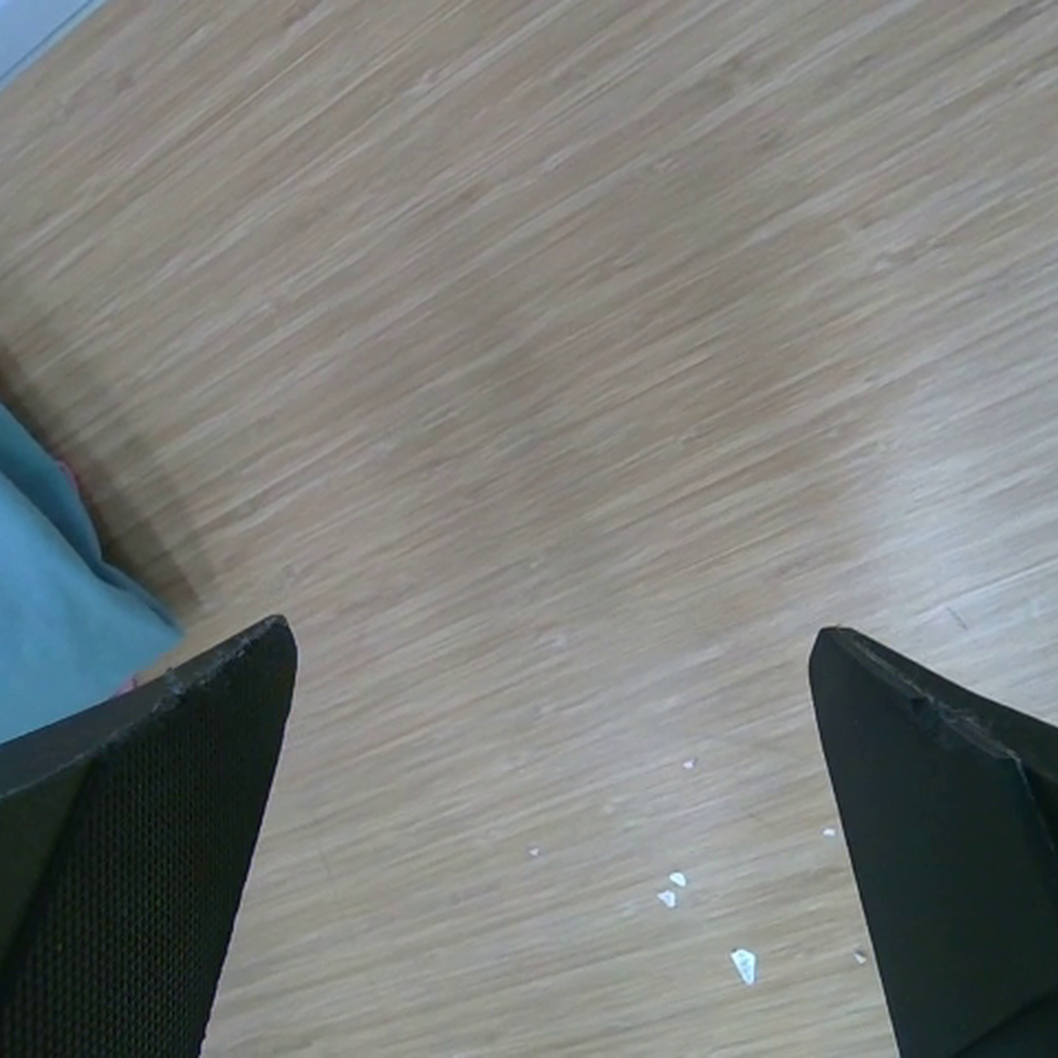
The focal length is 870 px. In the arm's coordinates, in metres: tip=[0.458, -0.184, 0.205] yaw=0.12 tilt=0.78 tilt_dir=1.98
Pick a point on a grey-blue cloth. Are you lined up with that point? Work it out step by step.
Grey-blue cloth: at (7, 629)
Spot straight below the gripper: (697, 516)
Error right in the image ≈ -0.266 m
Error up in the image ≈ -0.046 m
Image right, in the arm's axes = (cos(yaw), sin(yaw)) = (cos(0.12), sin(0.12)) = (0.993, 0.120)
Image up, in the arm's axes = (-sin(yaw), cos(yaw)) = (-0.120, 0.993)
Move = error right × image right + error up × image up = -0.266 × (0.993, 0.120) + (-0.046) × (-0.120, 0.993) = (-0.259, -0.078) m
New position = tip + move = (0.458, -0.184) + (-0.259, -0.078) = (0.199, -0.262) m
Length of the move = √((-0.259)² + (-0.078)²) = 0.270 m
Lined up (within 0.02 m)? 0.270 ≥ 0.02, so no
